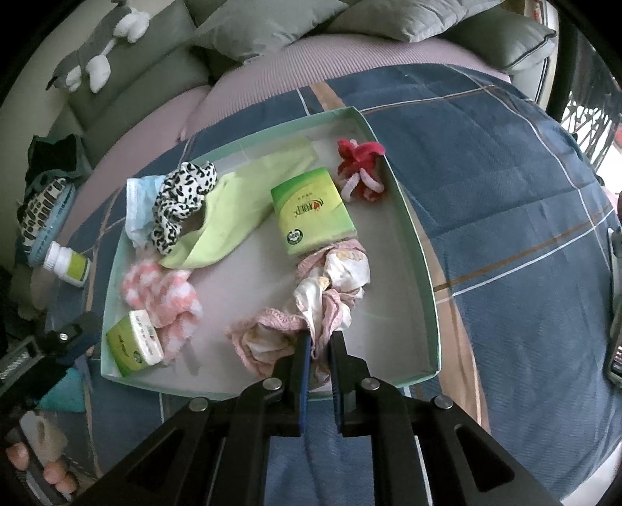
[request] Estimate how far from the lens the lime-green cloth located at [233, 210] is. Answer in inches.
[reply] Approximately 8.0 in
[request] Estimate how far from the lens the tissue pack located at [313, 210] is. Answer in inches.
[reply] Approximately 6.1 in
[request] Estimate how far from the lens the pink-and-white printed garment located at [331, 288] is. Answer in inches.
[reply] Approximately 5.3 in
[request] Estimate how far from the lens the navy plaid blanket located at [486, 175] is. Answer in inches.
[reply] Approximately 5.8 in
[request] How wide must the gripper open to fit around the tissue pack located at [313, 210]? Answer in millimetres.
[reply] Approximately 47 mm
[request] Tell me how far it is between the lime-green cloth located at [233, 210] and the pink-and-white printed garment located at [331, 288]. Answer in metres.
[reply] Approximately 0.127 m
